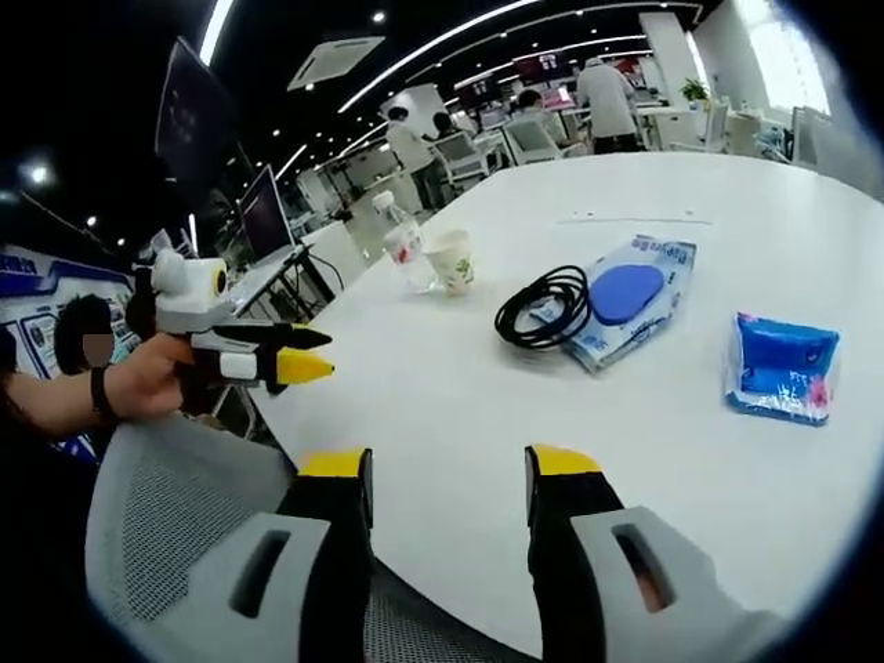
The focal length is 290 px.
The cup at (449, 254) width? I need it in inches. About 2.1 inches across.
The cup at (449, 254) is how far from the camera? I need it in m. 0.383 meters, roughly.
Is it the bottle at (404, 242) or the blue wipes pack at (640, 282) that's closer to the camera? The blue wipes pack is closer to the camera.
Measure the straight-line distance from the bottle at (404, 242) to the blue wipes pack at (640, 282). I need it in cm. Close to 32.7 centimeters.
